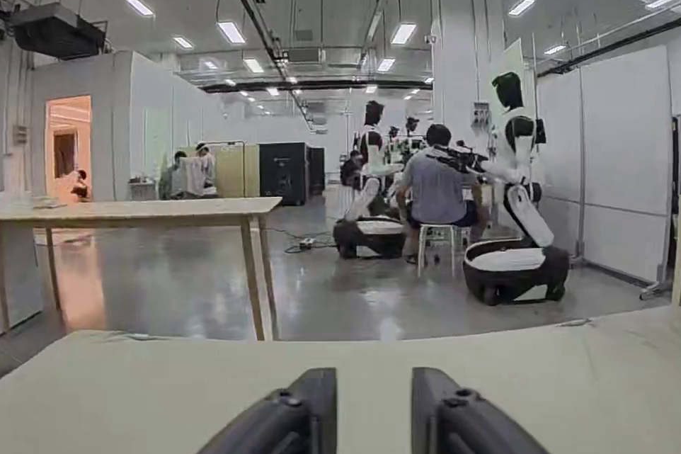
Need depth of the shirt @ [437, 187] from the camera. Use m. 3.072 meters
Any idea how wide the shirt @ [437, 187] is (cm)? 43.4 centimeters
